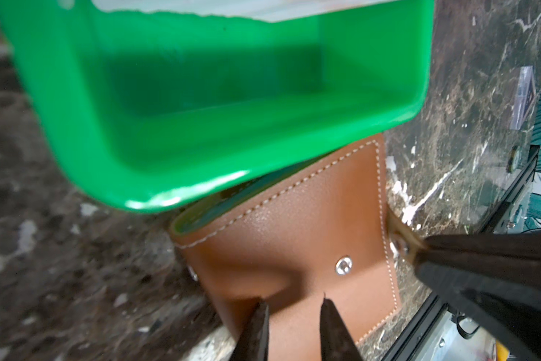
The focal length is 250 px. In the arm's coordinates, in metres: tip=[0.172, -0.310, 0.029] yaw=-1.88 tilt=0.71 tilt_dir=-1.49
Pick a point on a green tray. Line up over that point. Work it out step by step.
Green tray: pixel (179, 105)
Going straight down, the gripper lands at: (285, 310)
Offset right in the picture ≈ -0.029 m
Offset up in the picture ≈ 0.072 m
Picture right, in the arm's axes = (cos(yaw), sin(yaw)) = (cos(-1.88), sin(-1.88)) = (-0.304, -0.953)
Picture up, in the arm's axes = (-sin(yaw), cos(yaw)) = (0.953, -0.304)
Move = offset right * picture right + offset up * picture up = -0.029 * (-0.304, -0.953) + 0.072 * (0.953, -0.304) = (0.077, 0.006) m
Goal = tip + move = (0.172, -0.310) + (0.077, 0.006) = (0.249, -0.304) m
Distance to move = sqrt(0.077^2 + 0.006^2) = 0.077 m
Lined up before moving (within 0.02 m)? 0.077 >= 0.02, so no
